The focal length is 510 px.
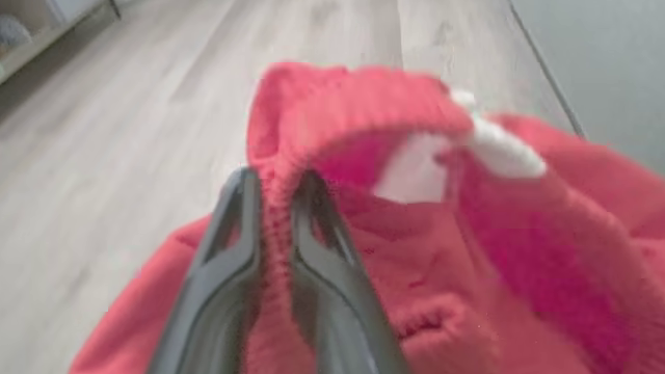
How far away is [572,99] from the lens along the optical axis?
0.777m

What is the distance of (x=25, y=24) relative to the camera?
2097 millimetres

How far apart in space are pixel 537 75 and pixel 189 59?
1.168 metres

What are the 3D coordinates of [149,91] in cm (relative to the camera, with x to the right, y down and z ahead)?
(-61.4, -31.8, 163.1)

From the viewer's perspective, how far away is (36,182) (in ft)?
4.411

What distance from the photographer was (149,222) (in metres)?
1.069

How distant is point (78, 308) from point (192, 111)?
26.87 inches

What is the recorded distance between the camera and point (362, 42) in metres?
1.490

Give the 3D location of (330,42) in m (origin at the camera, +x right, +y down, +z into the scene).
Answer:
(-0.005, -0.449, 1.549)

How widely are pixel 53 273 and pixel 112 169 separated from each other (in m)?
0.354

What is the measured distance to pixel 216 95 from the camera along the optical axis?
4.846 feet

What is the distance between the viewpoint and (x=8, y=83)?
2169 mm

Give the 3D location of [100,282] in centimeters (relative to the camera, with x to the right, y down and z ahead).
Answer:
(-45.0, 18.6, 95.8)

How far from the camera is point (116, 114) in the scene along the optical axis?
61.59 inches

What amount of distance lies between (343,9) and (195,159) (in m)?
0.839

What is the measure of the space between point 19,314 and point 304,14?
133.6cm

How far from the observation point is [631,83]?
0.559 metres
